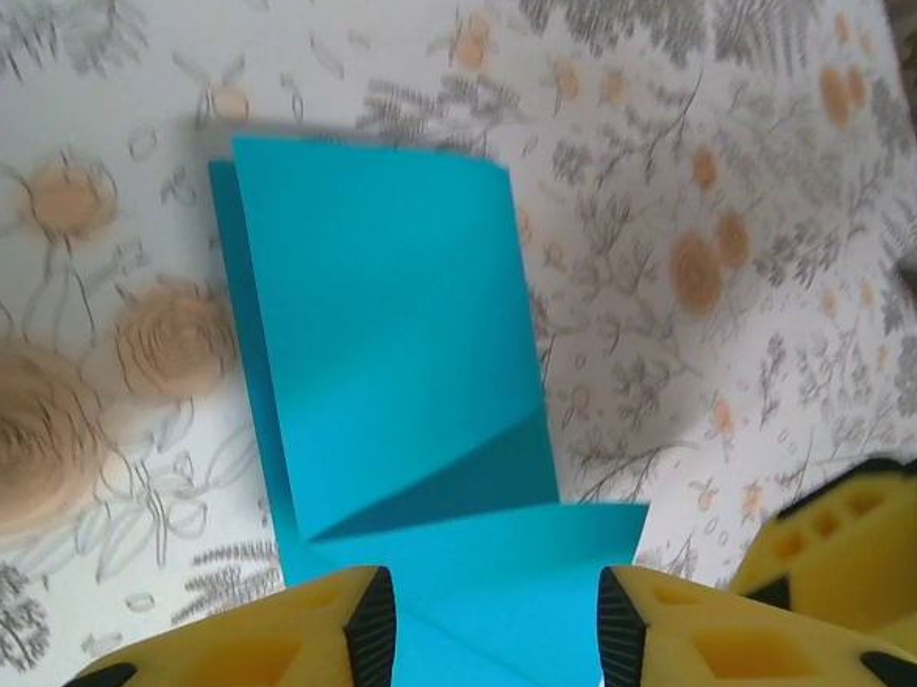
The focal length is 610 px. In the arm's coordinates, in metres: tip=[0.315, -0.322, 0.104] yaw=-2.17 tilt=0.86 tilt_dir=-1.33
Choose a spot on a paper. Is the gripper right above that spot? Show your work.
Paper: at (366, 439)
Spot straight below the gripper: (306, 542)
Gap right in the picture ≈ 0.015 m
Gap up in the picture ≈ 0.026 m
Picture right, in the arm's axes = (cos(yaw), sin(yaw)) = (cos(-2.17), sin(-2.17)) = (-0.564, -0.826)
Picture up, in the arm's axes = (-sin(yaw), cos(yaw)) = (0.826, -0.564)
Move = gap right × picture right + gap up × picture up = 0.015 × (-0.564, -0.826) + 0.026 × (0.826, -0.564) = (0.013, -0.027) m
Target = tip + move = (0.315, -0.322) + (0.013, -0.027) = (0.328, -0.349) m
Length of the move = √(0.013² + (-0.027)²) = 0.030 m
Lined up (within 0.02 m)? 0.030 ≥ 0.02, so no
